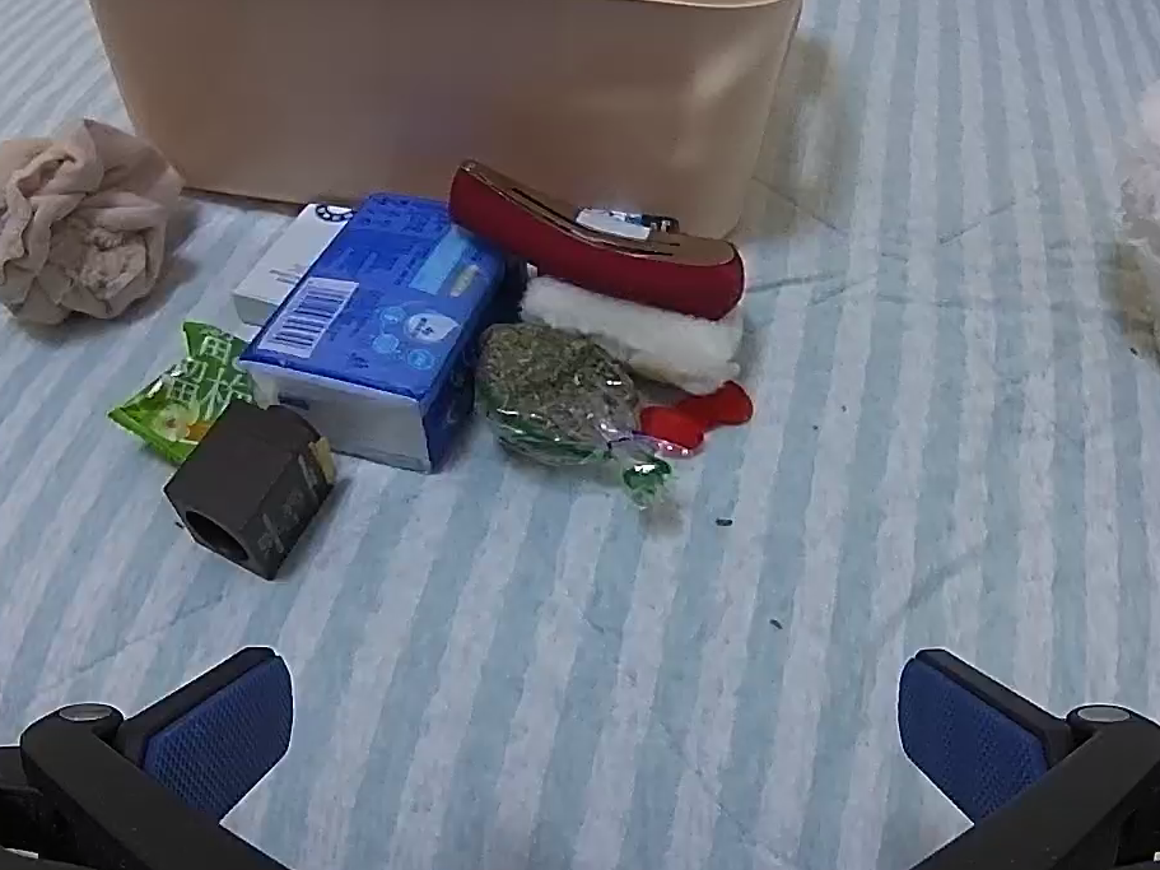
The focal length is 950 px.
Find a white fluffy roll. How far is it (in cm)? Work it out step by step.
Position in the image: (634, 335)
Edges: (520, 316), (740, 356)
Span in the image = sqrt((740 - 520)^2 + (356 - 316)^2) = 224 px
Actual span: about 7.3 cm
Distance = focal length * actual span / span in the image = 950 * 7.3 / 224 = 31.0 cm
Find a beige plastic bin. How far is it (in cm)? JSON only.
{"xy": [448, 52], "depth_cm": 30.3}
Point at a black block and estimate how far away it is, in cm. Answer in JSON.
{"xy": [251, 487], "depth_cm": 26.6}
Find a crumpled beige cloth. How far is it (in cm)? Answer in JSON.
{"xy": [65, 238], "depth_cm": 31.6}
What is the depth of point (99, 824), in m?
0.067
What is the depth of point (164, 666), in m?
0.261
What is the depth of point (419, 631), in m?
0.272
